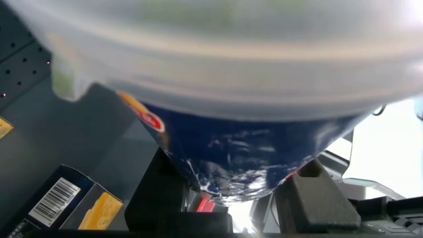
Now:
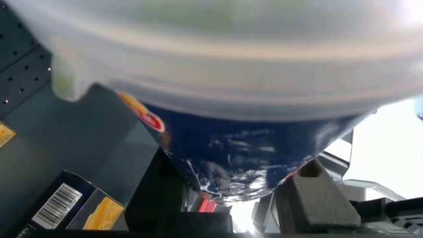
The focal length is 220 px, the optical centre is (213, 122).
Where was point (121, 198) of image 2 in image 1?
[120, 193]
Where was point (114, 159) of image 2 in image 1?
[113, 155]
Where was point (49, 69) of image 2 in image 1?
[48, 63]
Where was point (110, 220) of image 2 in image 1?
[109, 216]
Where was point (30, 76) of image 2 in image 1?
[28, 69]
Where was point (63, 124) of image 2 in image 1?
[62, 119]
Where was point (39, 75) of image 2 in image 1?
[38, 68]
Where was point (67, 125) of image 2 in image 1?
[66, 119]
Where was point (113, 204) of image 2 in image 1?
[112, 200]
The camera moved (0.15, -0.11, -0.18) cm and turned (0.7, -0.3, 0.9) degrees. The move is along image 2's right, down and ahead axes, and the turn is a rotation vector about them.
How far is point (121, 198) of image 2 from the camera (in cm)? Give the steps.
Match in image 1: (120, 193)
Lens distortion: small
Corrected for the turn = (120, 193) rotated by (-0.7, 0.3, -0.9) degrees = (122, 197)
Disparity in x = 122 − 121 = 1 px, too small to triangulate
Estimated depth ≈ 27.4 cm
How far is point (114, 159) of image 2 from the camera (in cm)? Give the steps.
Match in image 1: (113, 155)
Lens distortion: small
Corrected for the turn = (113, 155) rotated by (-0.7, 0.3, -0.9) degrees = (115, 159)
Disparity in x = 115 − 114 = 1 px, too small to triangulate
Estimated depth ≈ 29.5 cm
